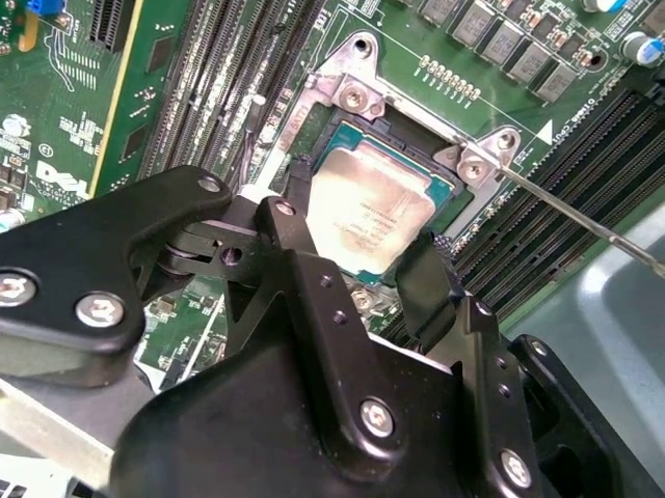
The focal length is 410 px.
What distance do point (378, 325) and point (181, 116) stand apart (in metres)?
0.12

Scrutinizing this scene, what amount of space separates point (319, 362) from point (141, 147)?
10.7cm

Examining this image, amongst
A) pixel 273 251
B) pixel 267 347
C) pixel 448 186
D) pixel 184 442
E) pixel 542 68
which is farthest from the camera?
pixel 448 186

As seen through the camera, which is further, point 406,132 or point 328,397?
point 406,132

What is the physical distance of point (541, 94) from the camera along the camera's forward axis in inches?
4.81

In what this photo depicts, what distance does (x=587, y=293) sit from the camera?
0.524 ft

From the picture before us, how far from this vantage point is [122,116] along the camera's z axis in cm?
11.1

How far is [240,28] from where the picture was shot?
0.12m

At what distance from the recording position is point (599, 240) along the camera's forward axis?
15.5 centimetres

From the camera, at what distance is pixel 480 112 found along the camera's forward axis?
0.430ft

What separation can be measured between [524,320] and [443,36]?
0.12 meters

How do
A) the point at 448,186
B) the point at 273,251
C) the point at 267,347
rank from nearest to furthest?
the point at 267,347, the point at 273,251, the point at 448,186

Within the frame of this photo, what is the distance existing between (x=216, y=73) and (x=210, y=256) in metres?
0.06

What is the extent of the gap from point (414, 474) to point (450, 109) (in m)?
0.11

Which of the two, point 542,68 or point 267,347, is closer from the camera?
point 267,347

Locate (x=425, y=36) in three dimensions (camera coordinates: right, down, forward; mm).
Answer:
(28, -61, 120)

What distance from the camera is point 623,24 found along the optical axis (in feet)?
0.38

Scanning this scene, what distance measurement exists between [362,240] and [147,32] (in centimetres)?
9.2

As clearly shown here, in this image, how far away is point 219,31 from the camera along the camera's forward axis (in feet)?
0.40

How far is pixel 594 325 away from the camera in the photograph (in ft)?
0.50

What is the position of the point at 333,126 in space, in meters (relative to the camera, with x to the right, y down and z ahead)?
(0.001, -0.039, 0.134)

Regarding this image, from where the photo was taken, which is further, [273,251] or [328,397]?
[273,251]

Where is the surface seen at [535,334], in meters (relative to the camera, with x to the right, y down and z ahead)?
(0.086, 0.037, 0.172)
